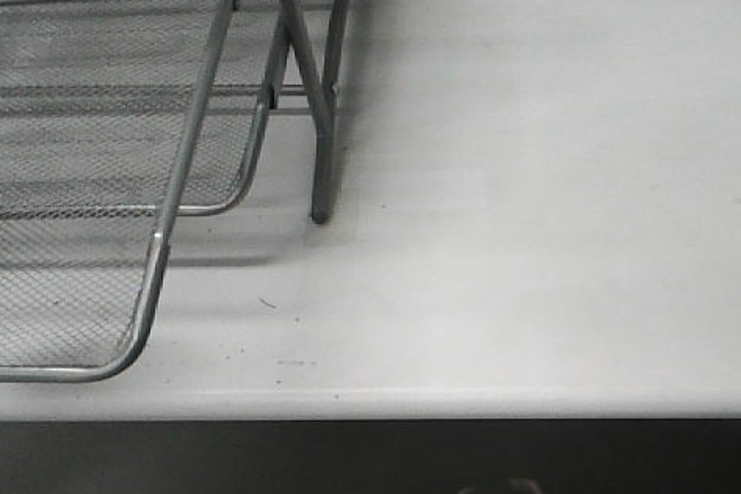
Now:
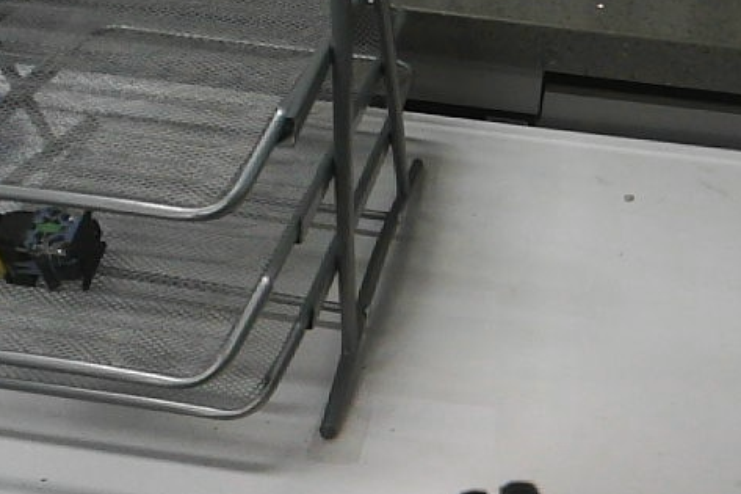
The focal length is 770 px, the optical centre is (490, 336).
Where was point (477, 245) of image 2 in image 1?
[441, 1]
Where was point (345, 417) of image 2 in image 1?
[334, 201]
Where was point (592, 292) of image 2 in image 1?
[571, 31]
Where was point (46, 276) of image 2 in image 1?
out of view
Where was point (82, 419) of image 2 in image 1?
[77, 241]
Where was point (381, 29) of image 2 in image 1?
out of view
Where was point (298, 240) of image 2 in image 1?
[236, 5]
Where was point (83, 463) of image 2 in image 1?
[90, 281]
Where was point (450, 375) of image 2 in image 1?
[433, 143]
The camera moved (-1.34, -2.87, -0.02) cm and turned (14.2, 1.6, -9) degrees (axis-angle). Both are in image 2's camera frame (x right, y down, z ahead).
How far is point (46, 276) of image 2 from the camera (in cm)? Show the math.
In image 1: out of view, so can't triangulate
Depth ≈ 37.3 cm
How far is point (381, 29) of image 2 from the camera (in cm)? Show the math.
In image 1: out of view, so can't triangulate
Depth ≈ 46.4 cm
